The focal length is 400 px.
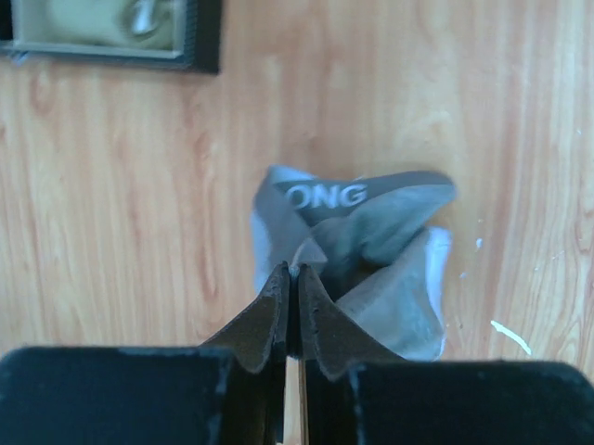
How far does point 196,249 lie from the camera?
0.366 meters

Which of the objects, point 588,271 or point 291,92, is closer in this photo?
point 588,271

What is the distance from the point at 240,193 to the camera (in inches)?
13.35

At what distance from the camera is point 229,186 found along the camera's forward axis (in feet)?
1.122

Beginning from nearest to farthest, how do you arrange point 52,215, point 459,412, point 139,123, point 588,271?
point 459,412 < point 588,271 < point 139,123 < point 52,215

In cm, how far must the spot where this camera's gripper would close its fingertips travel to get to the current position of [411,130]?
17.7

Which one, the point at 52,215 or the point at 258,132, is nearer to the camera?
the point at 258,132

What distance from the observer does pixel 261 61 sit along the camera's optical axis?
1.025 feet

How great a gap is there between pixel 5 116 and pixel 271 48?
315 millimetres

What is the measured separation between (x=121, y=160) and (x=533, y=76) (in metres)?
0.342

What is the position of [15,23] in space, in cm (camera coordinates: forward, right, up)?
(33.7, -23.8, 16.8)

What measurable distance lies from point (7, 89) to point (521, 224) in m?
0.497

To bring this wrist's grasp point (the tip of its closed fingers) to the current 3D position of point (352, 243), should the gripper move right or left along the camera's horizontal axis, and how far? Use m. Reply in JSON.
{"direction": "right", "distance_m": 0.036}

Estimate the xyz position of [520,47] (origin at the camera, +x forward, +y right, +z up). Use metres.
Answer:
(0.250, 0.140, 0.110)

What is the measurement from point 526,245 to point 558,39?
0.130 meters

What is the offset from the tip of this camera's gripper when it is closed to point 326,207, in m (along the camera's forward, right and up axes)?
(0.140, 0.022, 0.030)

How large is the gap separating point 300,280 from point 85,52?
29.0 cm

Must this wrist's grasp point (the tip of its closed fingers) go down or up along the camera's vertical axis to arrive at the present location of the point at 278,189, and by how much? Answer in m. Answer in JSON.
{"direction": "up", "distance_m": 0.043}

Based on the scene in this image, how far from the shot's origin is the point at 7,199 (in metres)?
0.447

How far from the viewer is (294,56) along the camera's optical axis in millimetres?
302

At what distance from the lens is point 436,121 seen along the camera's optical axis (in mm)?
275

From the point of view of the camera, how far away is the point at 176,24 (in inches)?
11.20

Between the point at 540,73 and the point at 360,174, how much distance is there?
13.0cm

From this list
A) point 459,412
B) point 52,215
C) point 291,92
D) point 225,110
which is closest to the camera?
point 459,412

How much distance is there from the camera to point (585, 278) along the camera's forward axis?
259 millimetres

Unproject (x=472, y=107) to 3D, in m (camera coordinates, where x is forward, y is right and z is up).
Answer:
(0.265, 0.117, 0.077)

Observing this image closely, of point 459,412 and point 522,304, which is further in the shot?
point 522,304
